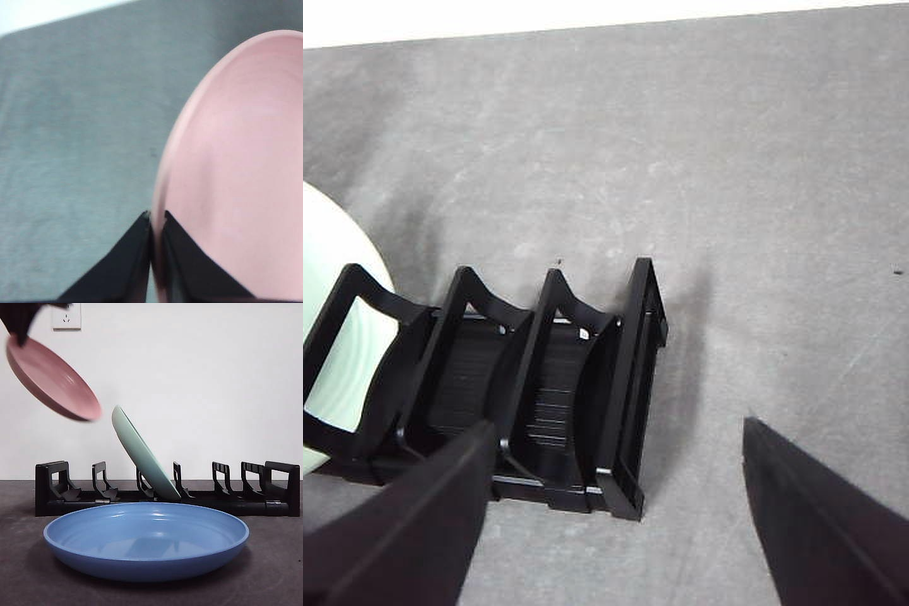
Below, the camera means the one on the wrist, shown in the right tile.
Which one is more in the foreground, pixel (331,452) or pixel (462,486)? Pixel (462,486)
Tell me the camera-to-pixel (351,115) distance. Around 0.566 meters
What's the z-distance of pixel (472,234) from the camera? Around 0.449 meters
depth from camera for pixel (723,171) Around 0.433 meters
